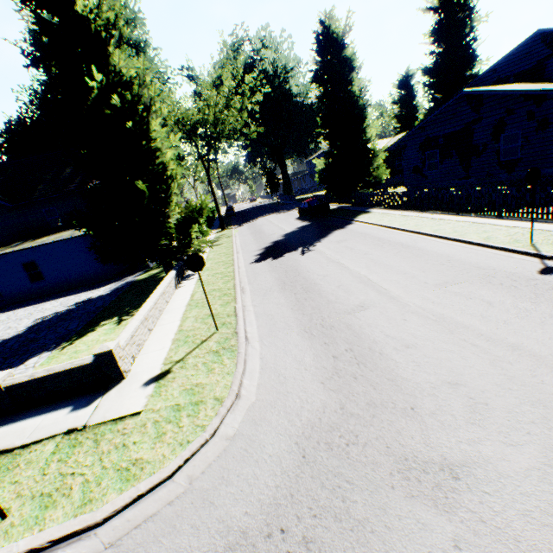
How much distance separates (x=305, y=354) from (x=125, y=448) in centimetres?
367

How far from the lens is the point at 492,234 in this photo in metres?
10.4

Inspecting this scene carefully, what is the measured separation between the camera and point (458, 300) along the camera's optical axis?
6.80 m

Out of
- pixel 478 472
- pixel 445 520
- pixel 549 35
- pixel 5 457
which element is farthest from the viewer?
pixel 549 35

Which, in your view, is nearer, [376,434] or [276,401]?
[376,434]

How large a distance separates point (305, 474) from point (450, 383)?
8.95 feet

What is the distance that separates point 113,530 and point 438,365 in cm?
537

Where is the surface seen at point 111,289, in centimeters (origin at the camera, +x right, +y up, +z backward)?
(-1011, -77, -1689)

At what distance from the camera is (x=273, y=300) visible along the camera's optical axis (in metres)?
9.48

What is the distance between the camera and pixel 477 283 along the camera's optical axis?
738cm

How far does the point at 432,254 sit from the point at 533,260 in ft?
9.18

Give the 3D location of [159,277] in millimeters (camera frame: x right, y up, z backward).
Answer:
(-7132, -79, -16844)

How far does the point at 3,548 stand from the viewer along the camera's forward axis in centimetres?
351

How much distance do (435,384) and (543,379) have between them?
1456 millimetres

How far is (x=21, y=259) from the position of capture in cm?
1916

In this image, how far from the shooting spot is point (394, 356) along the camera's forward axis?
5.38 m

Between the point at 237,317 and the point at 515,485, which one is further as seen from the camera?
the point at 237,317

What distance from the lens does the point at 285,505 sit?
130 inches

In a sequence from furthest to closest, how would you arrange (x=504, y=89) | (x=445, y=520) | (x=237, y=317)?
(x=504, y=89) > (x=237, y=317) > (x=445, y=520)

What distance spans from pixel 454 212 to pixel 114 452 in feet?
57.1

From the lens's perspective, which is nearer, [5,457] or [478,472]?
[478,472]

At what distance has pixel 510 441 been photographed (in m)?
3.44

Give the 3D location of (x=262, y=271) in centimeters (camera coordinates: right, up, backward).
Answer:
(-67, 22, -1309)
